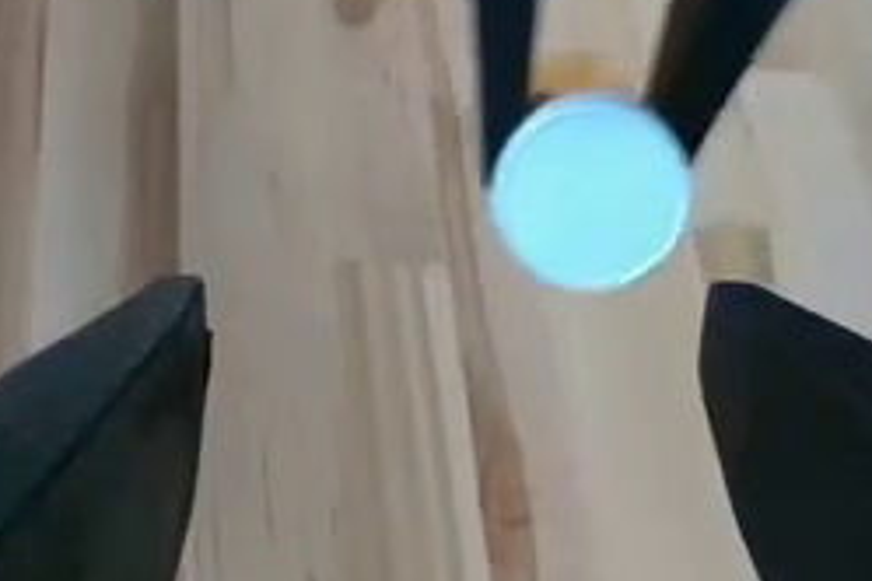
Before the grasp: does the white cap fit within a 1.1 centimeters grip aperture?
No
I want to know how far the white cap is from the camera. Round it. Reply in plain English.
Close to 15 centimeters.
